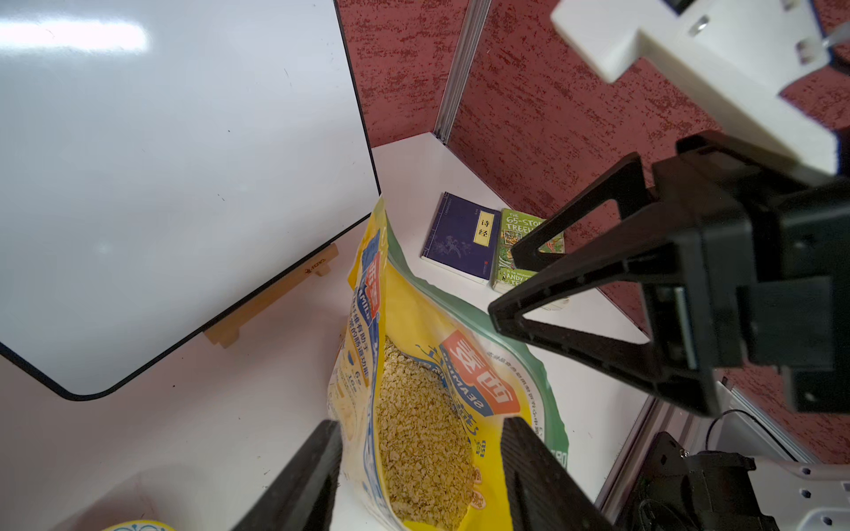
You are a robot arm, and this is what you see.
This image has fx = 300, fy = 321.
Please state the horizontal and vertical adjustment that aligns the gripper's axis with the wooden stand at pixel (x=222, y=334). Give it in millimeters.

It's 235mm to the left and 142mm down.

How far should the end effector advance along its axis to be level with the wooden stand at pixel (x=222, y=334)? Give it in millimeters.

217mm along the approach axis.

